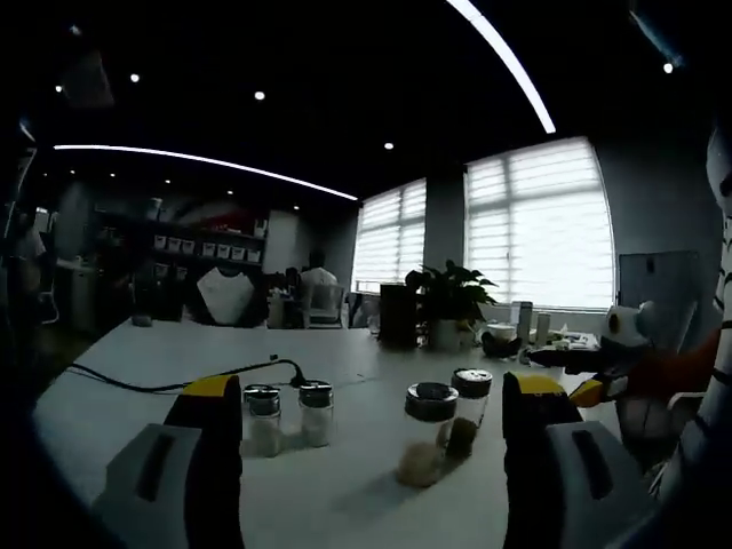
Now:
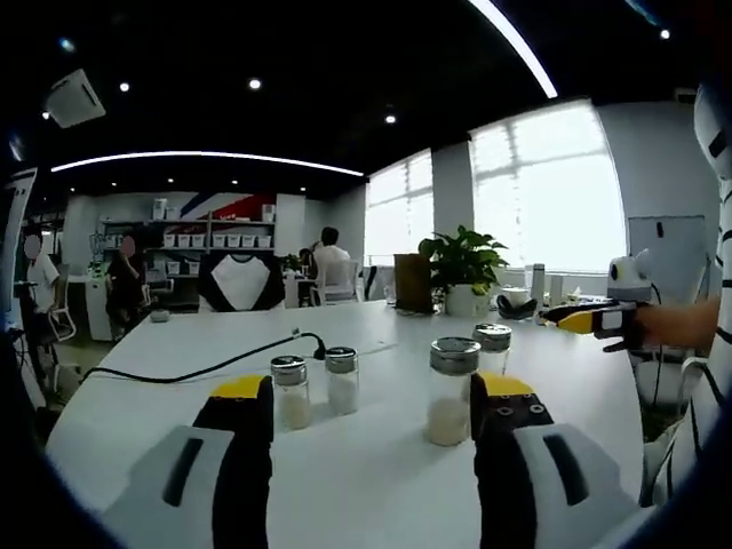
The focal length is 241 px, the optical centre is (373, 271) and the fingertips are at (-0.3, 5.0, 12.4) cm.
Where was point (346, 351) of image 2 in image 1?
[322, 384]
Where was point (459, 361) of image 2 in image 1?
[435, 409]
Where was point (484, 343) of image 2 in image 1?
[462, 389]
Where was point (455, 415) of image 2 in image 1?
[428, 460]
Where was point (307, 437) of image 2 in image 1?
[277, 466]
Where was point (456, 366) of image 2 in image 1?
[432, 414]
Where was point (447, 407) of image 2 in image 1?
[421, 452]
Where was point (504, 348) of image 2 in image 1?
[484, 394]
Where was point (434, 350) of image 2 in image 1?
[410, 396]
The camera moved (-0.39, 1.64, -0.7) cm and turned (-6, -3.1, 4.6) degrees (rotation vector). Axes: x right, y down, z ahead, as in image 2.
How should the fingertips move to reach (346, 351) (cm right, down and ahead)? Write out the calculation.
Same point in image 1: (322, 384)
Lens distortion: small
Without the rotation = (322, 384) rotated by (6, 3.1, -4.6) degrees = (345, 357)
Shift in y = 357 - 351 = 6 px, too small to triangulate
Estimated depth ~ 30.8 cm
Right of the camera ~ -3.5 cm
Down from the camera ~ 10.7 cm
From the fingertips = (right, down, depth) - fingertips = (-3.5, 10.7, 30.8) - (-0.3, 5.0, 12.4) = (-3.2, 5.7, 18.4) cm
Between the fingers? no
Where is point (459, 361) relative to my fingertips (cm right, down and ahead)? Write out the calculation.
Same point in image 1: (435, 409)
Lens distortion: too large to triangulate
Estimated depth ~ 20.9 cm
Right of the camera ~ 8.3 cm
Down from the camera ~ 8.7 cm
From the fingertips = (right, down, depth) - fingertips = (8.3, 8.7, 20.9) - (-0.3, 5.0, 12.4) = (8.6, 3.7, 8.5) cm
Between the fingers? no
